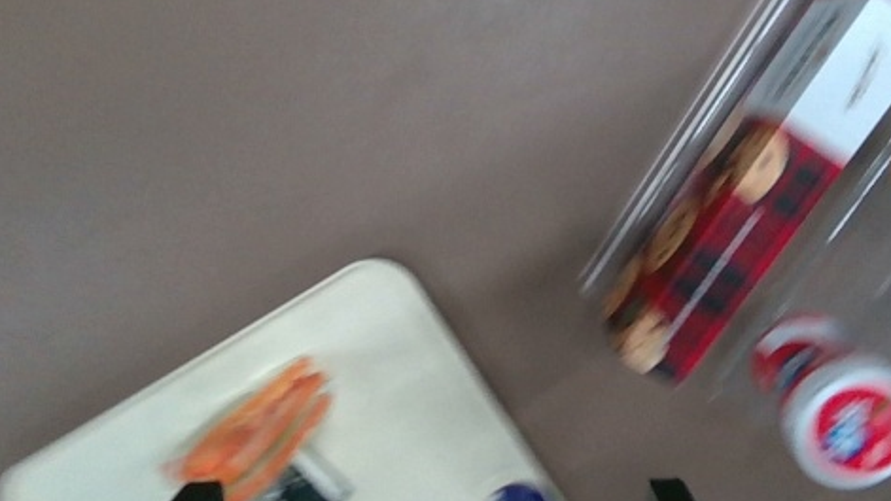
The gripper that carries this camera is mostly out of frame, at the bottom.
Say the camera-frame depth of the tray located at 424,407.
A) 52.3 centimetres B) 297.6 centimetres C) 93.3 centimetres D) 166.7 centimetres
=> A
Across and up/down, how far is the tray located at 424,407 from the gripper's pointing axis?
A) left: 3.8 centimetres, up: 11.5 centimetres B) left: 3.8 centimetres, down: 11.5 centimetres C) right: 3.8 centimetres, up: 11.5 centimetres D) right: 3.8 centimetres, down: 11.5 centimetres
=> B
